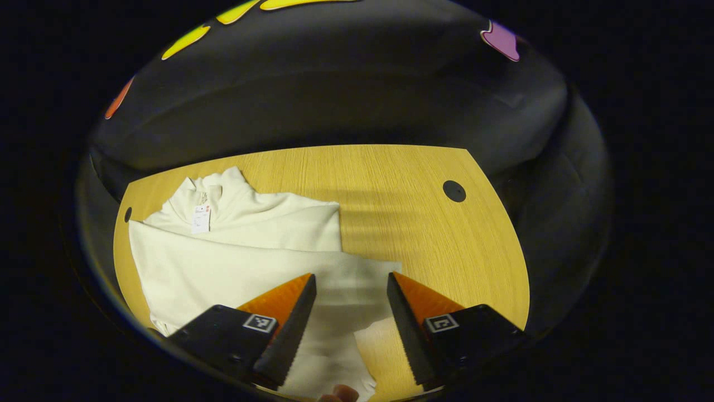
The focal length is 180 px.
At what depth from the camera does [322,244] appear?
21.5 centimetres

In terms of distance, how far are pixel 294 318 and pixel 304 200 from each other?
18.2 centimetres

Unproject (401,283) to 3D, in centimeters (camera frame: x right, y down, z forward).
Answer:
(3.3, 6.4, 11.3)

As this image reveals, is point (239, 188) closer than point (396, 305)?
No

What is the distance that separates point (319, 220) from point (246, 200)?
122 mm

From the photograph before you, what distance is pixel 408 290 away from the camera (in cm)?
10.3

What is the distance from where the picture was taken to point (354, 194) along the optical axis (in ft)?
0.834

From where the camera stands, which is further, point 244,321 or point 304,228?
point 304,228

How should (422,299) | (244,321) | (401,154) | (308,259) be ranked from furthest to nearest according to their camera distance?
(401,154) → (308,259) → (422,299) → (244,321)

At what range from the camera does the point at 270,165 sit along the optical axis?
0.259m

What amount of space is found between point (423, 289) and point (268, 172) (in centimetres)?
27.1

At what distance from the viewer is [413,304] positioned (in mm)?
84

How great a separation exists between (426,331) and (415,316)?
0.016 meters

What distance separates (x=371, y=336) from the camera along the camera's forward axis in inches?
6.65

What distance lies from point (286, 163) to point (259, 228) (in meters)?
0.120

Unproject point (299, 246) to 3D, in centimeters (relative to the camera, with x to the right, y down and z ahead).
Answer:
(-7.2, 5.9, 21.2)

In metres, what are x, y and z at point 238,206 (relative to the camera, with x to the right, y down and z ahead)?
(-0.178, 0.003, 0.229)

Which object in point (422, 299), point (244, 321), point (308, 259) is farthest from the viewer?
point (308, 259)

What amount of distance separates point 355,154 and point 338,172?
46 millimetres

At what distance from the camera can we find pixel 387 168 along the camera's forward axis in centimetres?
27.4

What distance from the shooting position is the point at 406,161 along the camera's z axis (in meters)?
0.282

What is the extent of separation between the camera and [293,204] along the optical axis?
23.8cm

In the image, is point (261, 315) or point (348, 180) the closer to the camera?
point (261, 315)
